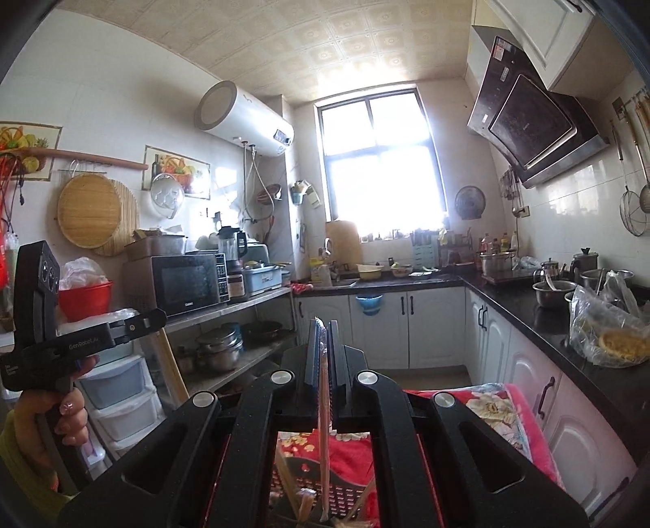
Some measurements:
**What's the depth to the spot at pixel (406, 143)? Spell it out.**
seven feet

**Is it more than 2 feet from the camera to the spot at pixel (189, 357)? Answer yes or no.**
yes

**Let me check the distance from the spot at pixel (449, 240) to the spot at pixel (238, 186). Spell it out.**
six feet

**Need depth of the spot at pixel (352, 72) from the camera. Spell it out.**
six feet

**Say which is more distant from the camera: the spot at pixel (483, 282) or the spot at pixel (238, 186).**
the spot at pixel (238, 186)

**I'd like to know the distance between the spot at pixel (406, 143) and the spot at pixel (379, 332). Spell it out.**
six feet

